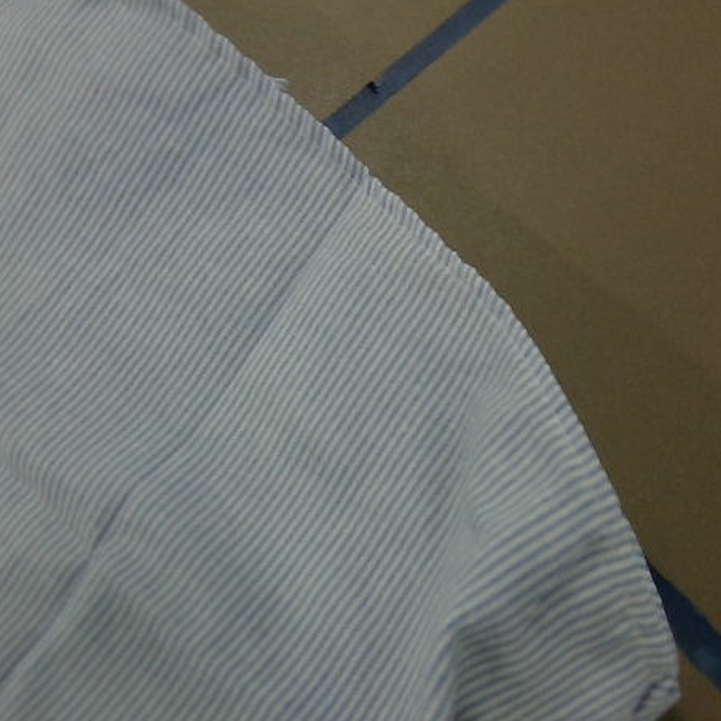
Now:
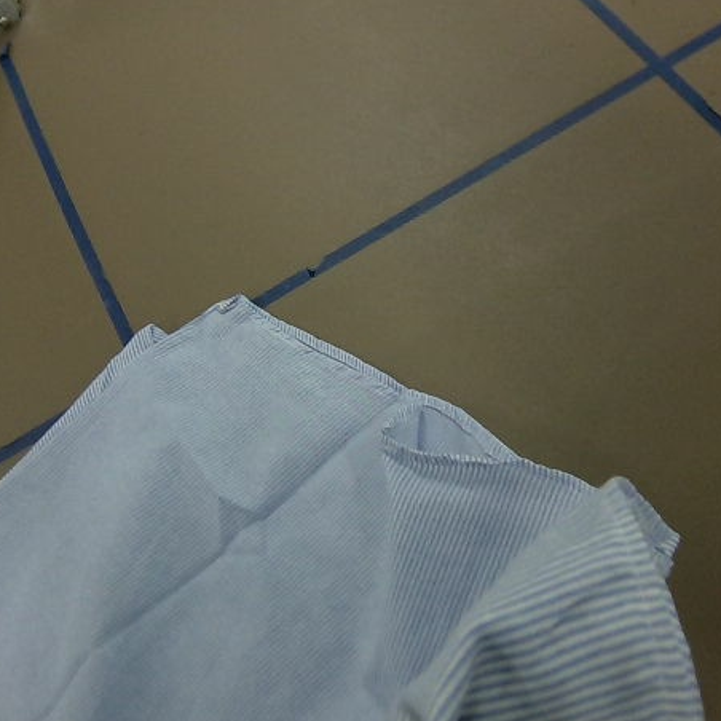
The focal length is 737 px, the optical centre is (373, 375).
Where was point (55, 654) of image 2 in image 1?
out of view
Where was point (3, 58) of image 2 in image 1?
out of view
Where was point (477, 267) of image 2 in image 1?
out of view
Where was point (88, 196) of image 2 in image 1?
out of view
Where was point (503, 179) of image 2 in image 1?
out of view
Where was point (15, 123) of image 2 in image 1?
out of view
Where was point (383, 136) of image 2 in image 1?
out of view
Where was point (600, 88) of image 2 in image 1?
out of view
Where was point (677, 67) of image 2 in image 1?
out of view
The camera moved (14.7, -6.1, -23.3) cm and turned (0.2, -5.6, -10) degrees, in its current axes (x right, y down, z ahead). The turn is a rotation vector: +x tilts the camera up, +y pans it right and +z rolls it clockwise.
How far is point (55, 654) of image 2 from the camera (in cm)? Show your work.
Same point in image 1: out of view, so can't triangulate
Estimated depth ~ 41.1 cm
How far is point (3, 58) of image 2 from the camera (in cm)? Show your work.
Same point in image 1: out of view, so can't triangulate
Estimated depth ~ 62.3 cm
